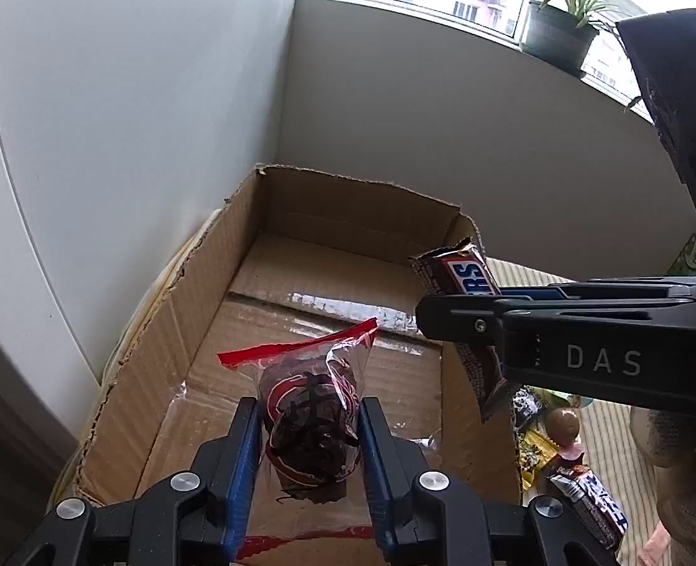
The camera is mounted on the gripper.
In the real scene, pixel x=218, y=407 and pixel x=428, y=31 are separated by sixty-six centimetres, point to point.
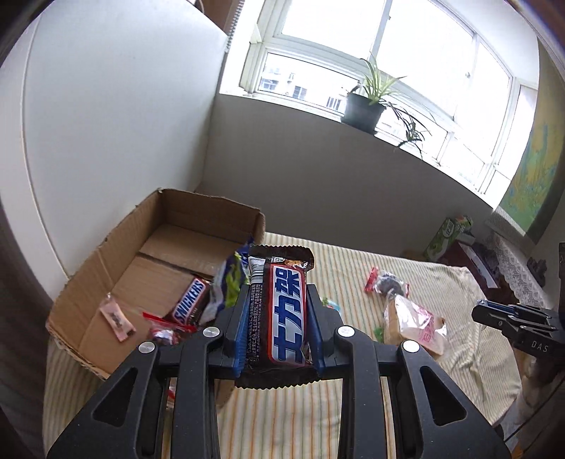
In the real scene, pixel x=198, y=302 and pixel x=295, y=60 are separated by one hundred forty-eight centimetres, point to point.
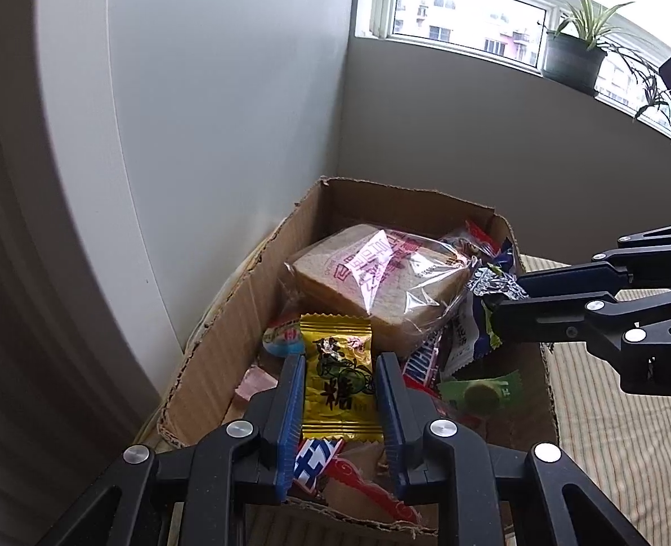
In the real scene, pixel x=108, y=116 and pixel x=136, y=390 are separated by fourteen centimetres, point to point.
